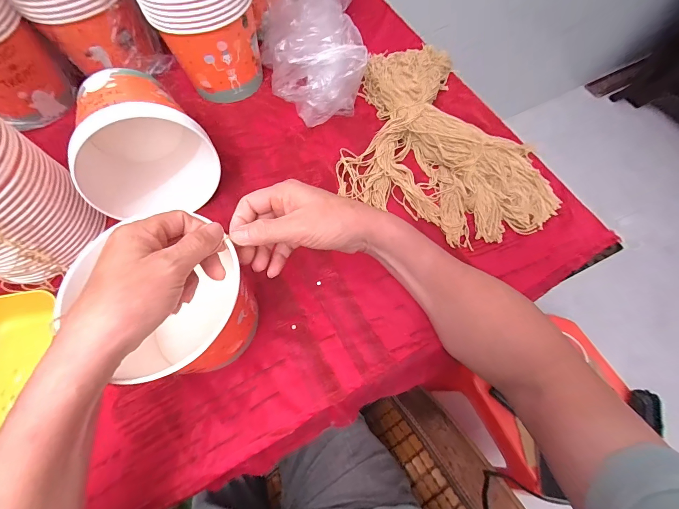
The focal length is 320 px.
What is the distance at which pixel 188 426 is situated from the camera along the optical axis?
0.358 metres

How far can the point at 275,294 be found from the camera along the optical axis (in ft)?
1.387

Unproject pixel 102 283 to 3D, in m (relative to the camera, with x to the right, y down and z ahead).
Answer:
(-0.169, 0.021, 0.225)

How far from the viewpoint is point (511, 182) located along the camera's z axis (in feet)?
1.482

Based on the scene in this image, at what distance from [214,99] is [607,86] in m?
2.057

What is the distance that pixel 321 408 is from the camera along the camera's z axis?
14.35 inches

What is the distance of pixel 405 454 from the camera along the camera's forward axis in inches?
24.05

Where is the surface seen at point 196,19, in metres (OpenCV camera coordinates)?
(-0.212, -0.347, 0.466)

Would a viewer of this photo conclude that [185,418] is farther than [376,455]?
No

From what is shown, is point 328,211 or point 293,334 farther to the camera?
point 293,334

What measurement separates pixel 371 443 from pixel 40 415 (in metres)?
0.489

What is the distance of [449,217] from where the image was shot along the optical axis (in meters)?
0.452

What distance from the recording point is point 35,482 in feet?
0.655

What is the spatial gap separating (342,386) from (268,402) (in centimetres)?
8.9

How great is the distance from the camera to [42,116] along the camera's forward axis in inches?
22.22

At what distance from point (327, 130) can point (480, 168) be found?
25.8 cm

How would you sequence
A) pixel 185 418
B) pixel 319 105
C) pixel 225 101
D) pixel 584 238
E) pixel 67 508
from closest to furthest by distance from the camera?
1. pixel 67 508
2. pixel 185 418
3. pixel 584 238
4. pixel 319 105
5. pixel 225 101

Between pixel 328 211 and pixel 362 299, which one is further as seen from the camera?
pixel 362 299

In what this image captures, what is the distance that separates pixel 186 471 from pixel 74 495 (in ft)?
0.428

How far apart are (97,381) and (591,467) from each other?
39.9 cm

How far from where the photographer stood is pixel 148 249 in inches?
9.94

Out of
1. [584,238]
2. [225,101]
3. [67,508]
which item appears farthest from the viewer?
[225,101]

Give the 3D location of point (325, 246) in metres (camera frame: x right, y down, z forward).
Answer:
(-0.013, -0.008, 0.310)
